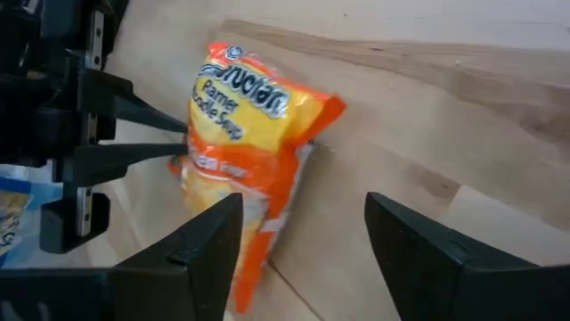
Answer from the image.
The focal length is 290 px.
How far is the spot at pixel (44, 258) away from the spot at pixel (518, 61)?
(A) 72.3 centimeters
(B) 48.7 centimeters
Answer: B
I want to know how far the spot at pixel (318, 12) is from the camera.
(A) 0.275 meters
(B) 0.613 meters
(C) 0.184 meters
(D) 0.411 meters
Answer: C
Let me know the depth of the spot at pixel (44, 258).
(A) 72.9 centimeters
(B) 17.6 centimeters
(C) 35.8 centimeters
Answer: C
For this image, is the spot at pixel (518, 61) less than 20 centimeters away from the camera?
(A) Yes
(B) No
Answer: A
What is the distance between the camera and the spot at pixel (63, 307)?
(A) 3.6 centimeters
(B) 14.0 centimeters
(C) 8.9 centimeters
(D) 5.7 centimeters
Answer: A
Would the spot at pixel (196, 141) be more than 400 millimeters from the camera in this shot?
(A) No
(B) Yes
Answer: A
